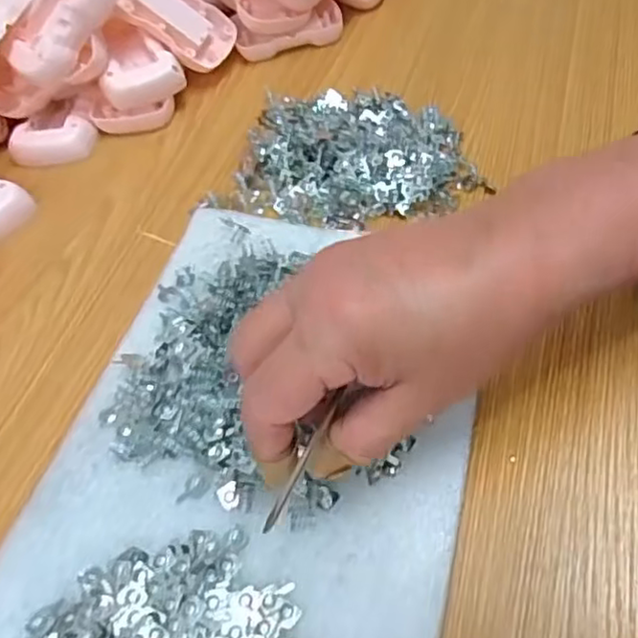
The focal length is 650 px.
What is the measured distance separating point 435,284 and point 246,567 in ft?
0.47

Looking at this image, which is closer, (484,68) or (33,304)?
(33,304)

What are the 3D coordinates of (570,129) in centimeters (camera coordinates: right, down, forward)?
(17.6, -13.3, 41.9)

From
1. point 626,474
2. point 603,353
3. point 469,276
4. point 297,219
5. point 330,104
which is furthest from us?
point 330,104

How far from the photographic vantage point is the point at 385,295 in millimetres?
227

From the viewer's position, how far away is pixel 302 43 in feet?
1.70

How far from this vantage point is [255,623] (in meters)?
0.27

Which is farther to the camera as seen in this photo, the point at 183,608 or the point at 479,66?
the point at 479,66

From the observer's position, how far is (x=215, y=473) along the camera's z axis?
31.4 cm

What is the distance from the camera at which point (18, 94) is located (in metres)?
0.49

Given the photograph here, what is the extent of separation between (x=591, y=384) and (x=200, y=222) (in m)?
0.25

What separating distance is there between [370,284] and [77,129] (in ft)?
1.11

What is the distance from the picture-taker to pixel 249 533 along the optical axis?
0.30 metres

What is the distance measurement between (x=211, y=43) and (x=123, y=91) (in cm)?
8.4

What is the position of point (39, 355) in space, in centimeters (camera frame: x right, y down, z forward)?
(-14.4, 1.6, 39.1)

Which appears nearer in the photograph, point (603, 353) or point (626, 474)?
point (626, 474)

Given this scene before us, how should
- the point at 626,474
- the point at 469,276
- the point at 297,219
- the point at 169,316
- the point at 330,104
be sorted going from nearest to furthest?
the point at 469,276, the point at 626,474, the point at 169,316, the point at 297,219, the point at 330,104

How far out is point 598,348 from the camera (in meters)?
0.31

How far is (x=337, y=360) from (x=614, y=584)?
0.15 meters

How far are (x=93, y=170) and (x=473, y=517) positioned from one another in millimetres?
347

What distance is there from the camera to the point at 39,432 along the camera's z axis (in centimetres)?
36.3

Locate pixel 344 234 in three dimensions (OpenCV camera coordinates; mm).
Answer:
(17, -52, 390)

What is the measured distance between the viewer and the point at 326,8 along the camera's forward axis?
0.53 metres
